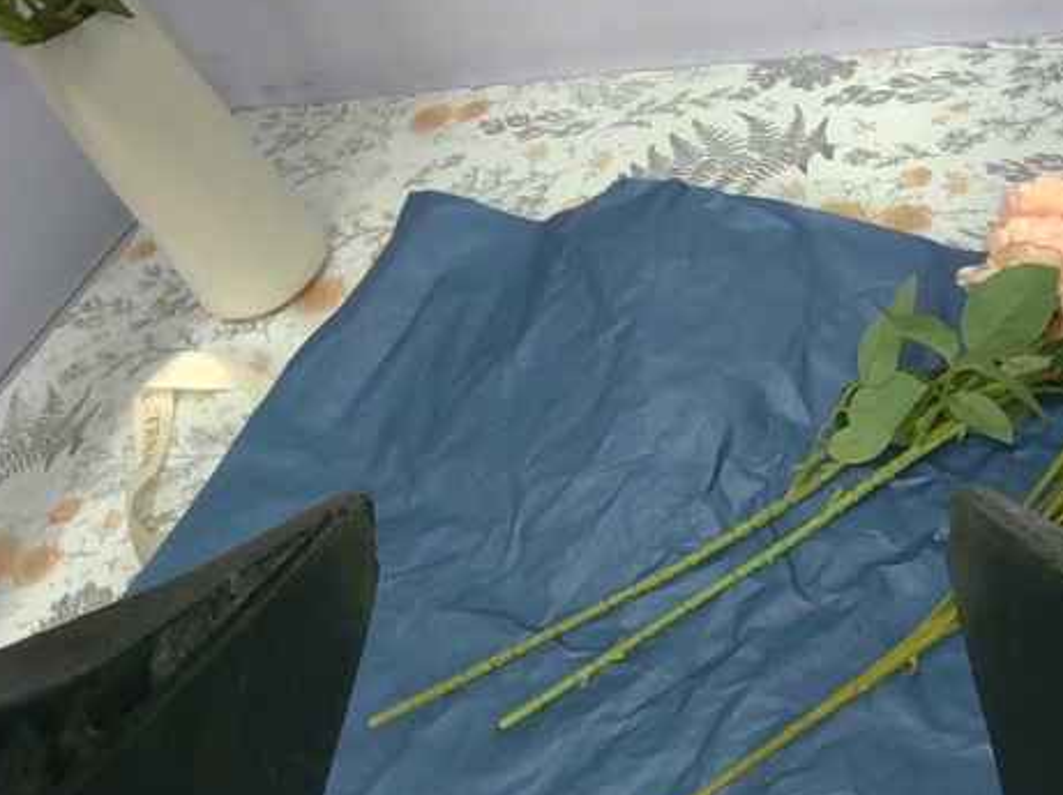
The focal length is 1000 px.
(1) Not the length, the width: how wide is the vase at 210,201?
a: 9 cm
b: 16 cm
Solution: a: 9 cm
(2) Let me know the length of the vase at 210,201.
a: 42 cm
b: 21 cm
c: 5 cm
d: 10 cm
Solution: b: 21 cm
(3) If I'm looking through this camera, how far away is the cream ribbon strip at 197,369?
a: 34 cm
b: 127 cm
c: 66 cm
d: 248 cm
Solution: c: 66 cm
